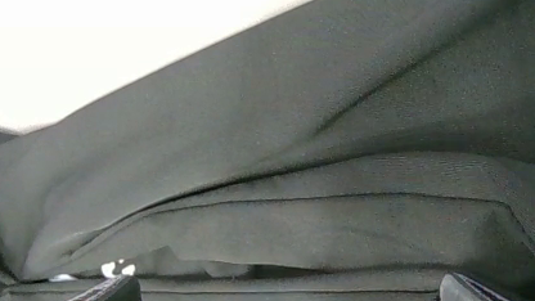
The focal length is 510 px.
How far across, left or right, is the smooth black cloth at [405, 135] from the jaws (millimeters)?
right 35 mm

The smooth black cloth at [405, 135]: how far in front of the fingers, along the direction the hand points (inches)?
about 1.4 in

